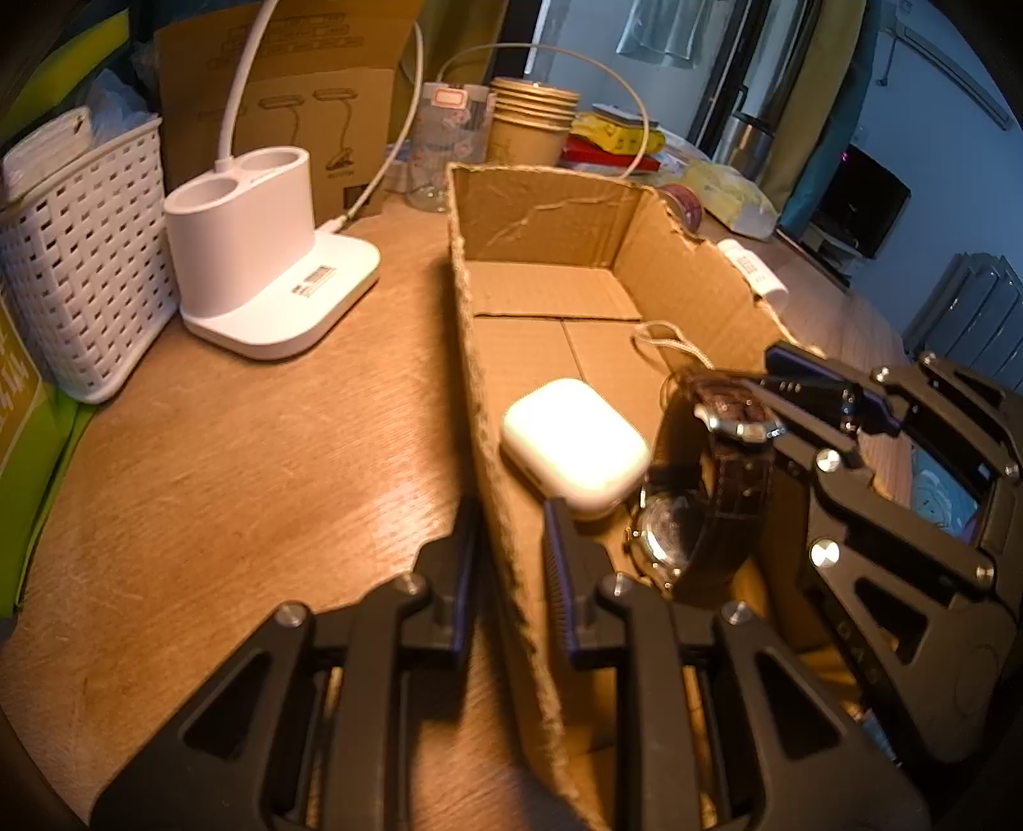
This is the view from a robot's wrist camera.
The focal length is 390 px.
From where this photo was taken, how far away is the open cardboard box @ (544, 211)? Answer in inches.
8.3
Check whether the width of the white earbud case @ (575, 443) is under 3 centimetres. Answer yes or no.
no
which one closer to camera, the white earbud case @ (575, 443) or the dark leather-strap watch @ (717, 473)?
dark leather-strap watch
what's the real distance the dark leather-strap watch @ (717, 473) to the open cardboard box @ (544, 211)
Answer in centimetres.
18.4
